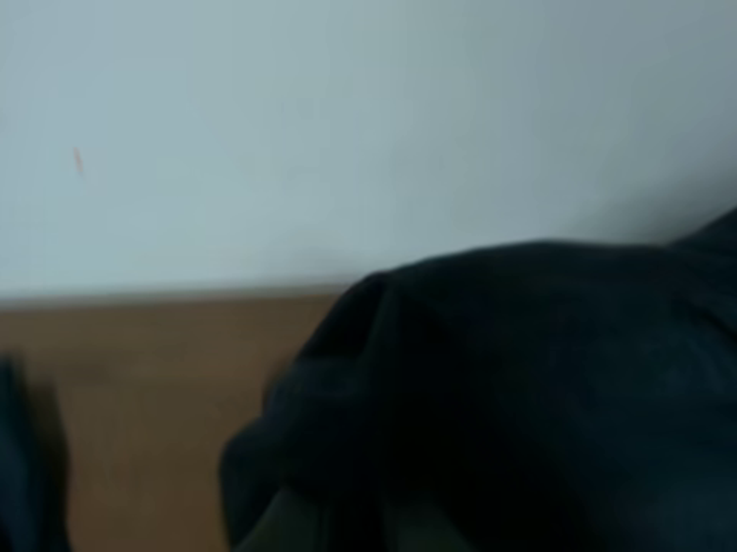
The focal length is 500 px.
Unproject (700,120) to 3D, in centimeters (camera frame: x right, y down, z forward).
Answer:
(27.3, -12.8, 41.3)

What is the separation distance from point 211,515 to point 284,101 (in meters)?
0.32

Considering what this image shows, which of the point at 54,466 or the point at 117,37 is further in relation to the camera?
the point at 54,466

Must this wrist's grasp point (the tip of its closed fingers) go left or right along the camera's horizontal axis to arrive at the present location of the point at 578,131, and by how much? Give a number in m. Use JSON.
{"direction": "right", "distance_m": 0.177}

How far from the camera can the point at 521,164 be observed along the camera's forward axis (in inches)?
17.16

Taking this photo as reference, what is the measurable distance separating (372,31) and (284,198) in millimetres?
162

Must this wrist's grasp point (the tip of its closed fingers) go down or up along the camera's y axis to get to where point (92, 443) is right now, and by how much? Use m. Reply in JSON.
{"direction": "down", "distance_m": 0.109}

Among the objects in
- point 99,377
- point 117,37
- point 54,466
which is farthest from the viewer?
point 99,377

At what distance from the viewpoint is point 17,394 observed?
409 mm

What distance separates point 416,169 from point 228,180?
0.17m

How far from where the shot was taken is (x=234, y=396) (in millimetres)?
443

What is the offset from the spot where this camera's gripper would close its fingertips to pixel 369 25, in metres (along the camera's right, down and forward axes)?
(0.004, -0.215, 0.263)

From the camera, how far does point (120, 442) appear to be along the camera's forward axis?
415mm

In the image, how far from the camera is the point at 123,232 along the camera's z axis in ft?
1.57

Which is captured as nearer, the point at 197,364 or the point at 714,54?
the point at 714,54

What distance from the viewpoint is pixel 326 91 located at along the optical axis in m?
0.39

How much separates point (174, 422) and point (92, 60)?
0.30m

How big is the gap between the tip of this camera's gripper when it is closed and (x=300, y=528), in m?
0.04

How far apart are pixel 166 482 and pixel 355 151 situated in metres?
0.31

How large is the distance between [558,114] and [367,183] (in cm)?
16.6

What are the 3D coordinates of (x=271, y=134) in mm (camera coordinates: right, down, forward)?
(-81, -118, 411)

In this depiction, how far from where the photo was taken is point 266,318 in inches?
20.04

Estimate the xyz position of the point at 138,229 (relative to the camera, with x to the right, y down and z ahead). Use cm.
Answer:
(-22.2, -4.5, 47.6)

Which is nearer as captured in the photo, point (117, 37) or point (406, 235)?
point (117, 37)

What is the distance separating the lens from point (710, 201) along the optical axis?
18.41 inches

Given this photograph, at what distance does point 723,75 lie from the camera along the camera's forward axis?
1.279ft

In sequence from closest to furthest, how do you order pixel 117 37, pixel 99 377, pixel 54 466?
pixel 117 37 → pixel 54 466 → pixel 99 377
